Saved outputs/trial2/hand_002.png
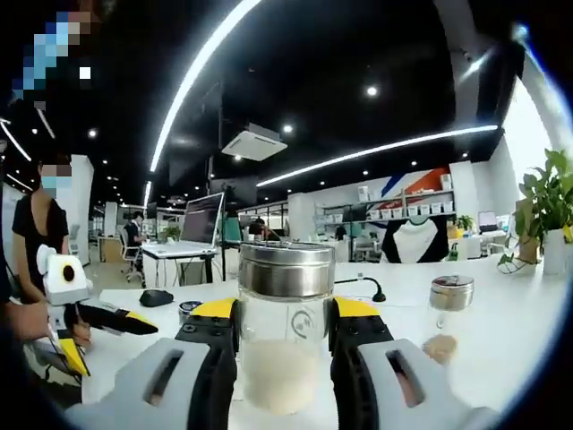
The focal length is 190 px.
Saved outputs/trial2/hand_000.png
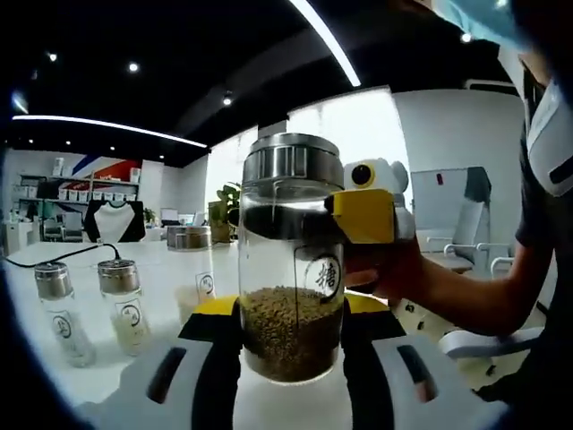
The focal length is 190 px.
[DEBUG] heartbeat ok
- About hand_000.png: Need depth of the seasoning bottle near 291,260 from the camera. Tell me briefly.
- Roughly 0.08 m.
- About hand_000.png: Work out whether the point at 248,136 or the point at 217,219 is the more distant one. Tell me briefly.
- The point at 248,136, I'd say.
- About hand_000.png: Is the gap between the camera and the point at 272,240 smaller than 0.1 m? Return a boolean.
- true
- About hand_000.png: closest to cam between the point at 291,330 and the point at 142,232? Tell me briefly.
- The closer one is the point at 291,330.
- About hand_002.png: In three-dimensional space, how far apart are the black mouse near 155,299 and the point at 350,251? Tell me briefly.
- approx 4.07 m
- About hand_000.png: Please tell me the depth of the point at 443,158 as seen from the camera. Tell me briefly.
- I'd estimate 1.59 m.
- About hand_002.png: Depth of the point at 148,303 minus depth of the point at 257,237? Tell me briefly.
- Around -1.82 m, I think.
